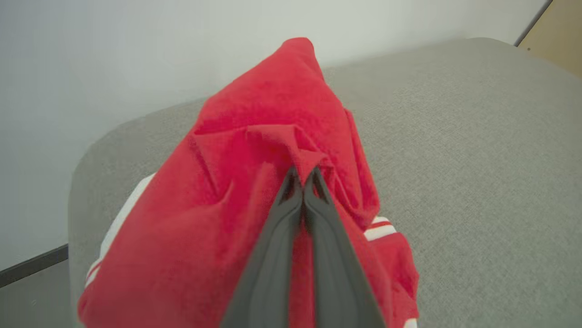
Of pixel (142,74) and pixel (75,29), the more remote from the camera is pixel (142,74).
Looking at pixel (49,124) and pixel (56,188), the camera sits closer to pixel (49,124).
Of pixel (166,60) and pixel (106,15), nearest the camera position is pixel (106,15).
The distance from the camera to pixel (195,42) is 32.4 cm.
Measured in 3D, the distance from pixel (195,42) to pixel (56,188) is 35.0 cm.
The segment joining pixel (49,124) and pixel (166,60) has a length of 18.8 cm.
